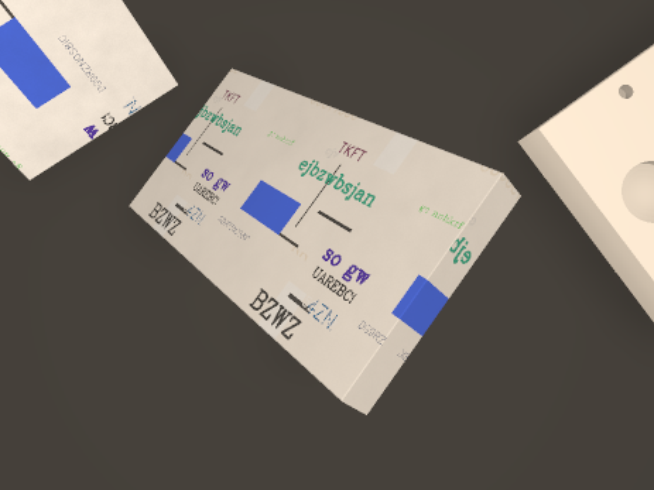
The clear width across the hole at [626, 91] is 1cm.
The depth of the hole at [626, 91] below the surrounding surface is 1cm.
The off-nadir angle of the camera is 3°.
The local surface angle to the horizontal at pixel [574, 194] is 90°.
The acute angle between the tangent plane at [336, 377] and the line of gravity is 44°.
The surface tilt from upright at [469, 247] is 46°.
